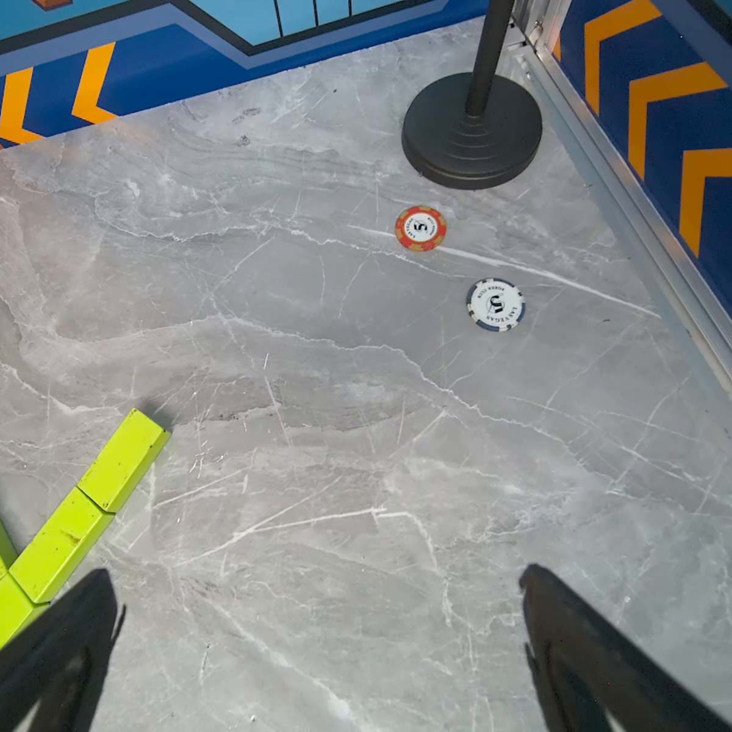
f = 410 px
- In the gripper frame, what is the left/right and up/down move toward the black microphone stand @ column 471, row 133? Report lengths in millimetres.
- Shift 124 mm right and 91 mm up.
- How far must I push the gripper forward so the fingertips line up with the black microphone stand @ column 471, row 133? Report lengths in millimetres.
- About 324 mm, forward only.
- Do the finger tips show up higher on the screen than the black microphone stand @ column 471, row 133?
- No.
